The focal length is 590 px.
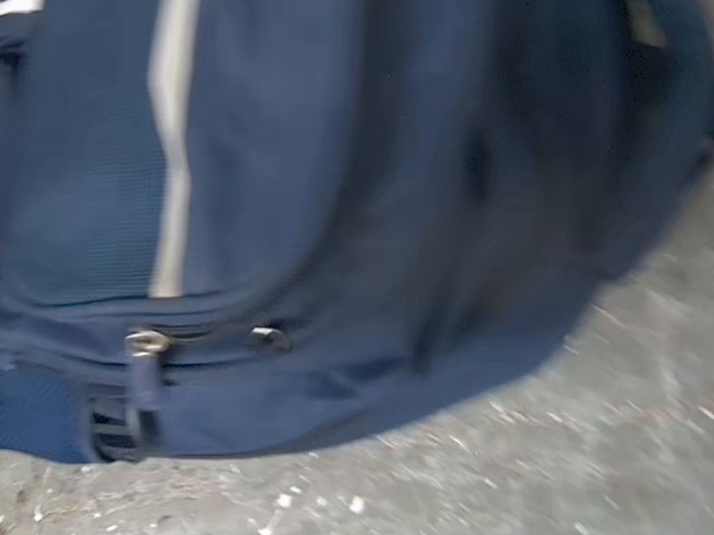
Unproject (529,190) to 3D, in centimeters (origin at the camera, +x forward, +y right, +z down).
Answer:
(20.5, 5.6, -2.4)

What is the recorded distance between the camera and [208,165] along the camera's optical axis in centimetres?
18.8

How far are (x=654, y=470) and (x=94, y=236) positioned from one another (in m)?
0.241

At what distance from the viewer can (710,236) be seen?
0.273 metres

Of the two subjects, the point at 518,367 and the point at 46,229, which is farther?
the point at 518,367

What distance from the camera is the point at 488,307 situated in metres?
0.212

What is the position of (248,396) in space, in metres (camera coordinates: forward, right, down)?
(0.218, -0.043, 0.046)

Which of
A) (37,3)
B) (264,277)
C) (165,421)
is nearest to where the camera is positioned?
(264,277)

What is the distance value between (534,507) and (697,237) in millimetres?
130

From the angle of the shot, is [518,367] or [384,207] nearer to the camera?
[384,207]

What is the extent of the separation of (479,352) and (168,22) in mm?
159

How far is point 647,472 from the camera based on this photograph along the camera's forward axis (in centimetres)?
25.6

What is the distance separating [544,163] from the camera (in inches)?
8.27

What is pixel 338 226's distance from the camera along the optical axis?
180 millimetres

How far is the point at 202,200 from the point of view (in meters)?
0.188

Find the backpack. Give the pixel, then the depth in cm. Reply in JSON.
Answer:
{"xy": [289, 84], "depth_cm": 18.2}

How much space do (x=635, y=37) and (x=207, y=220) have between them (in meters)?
0.192

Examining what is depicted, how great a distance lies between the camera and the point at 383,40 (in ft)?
0.603
